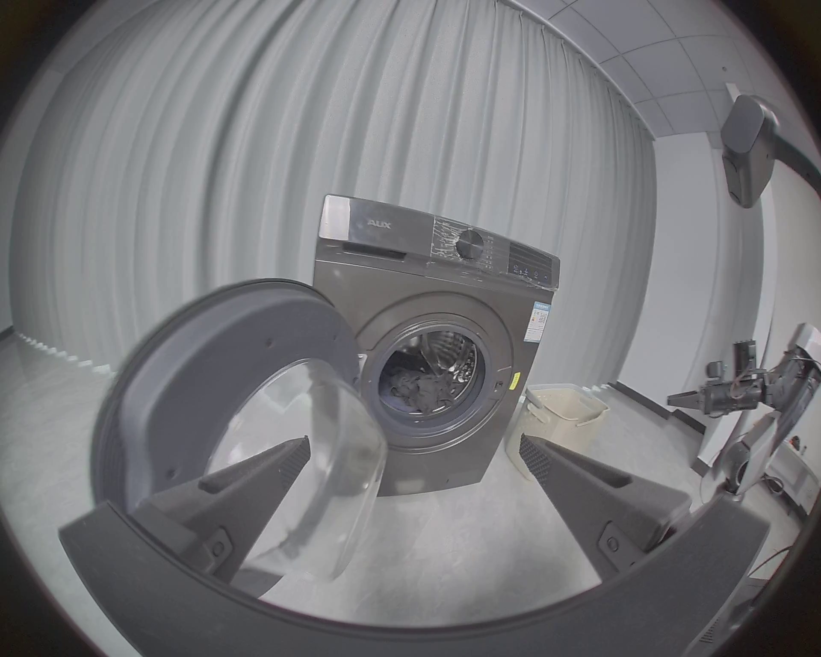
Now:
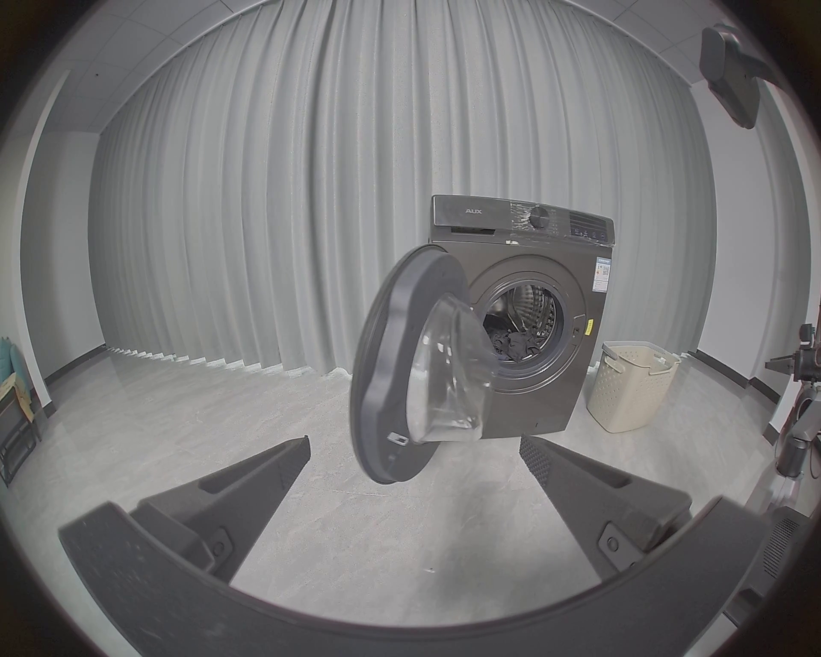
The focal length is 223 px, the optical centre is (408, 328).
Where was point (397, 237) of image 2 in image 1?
[303, 245]
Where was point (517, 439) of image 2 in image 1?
[426, 495]
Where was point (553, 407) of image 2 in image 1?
[465, 464]
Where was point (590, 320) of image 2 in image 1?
[517, 373]
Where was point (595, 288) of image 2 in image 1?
[528, 337]
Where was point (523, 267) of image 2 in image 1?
[439, 307]
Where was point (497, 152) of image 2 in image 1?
[438, 163]
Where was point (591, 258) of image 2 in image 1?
[528, 302]
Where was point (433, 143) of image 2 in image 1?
[367, 140]
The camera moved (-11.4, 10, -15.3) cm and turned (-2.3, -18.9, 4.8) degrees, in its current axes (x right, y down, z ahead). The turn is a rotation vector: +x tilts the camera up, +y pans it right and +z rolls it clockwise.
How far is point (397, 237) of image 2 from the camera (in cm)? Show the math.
Match in image 1: (303, 245)
Lens distortion: too large to triangulate
Depth ≈ 108.2 cm
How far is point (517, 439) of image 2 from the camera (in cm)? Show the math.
Match in image 1: (426, 495)
Lens distortion: too large to triangulate
Depth ≈ 79.5 cm
